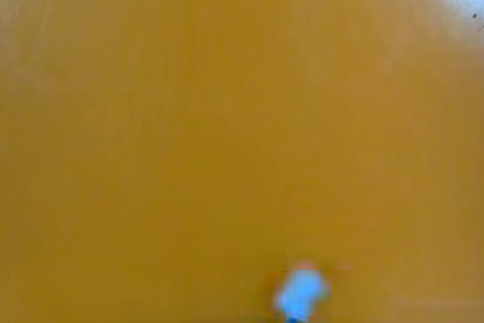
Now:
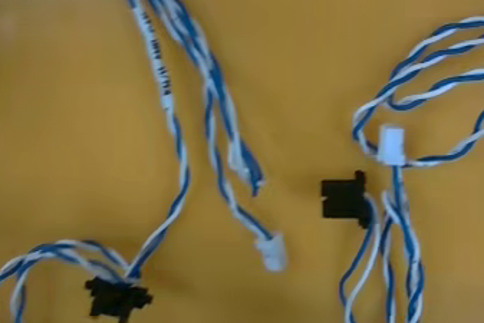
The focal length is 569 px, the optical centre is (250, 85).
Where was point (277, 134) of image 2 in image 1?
out of view
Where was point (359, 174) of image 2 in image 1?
out of view
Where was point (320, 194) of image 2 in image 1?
out of view
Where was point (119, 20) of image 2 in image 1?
out of view
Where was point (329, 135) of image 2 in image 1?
out of view
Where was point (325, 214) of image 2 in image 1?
out of view
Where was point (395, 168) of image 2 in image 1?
out of view
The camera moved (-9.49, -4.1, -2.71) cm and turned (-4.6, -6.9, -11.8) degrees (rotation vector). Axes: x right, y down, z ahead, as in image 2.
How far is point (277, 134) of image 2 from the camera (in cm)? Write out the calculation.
Match in image 1: out of view, so can't triangulate
Depth ≈ 13.2 cm
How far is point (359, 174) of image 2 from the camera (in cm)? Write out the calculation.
Match in image 1: out of view, so can't triangulate
Depth ≈ 13.0 cm
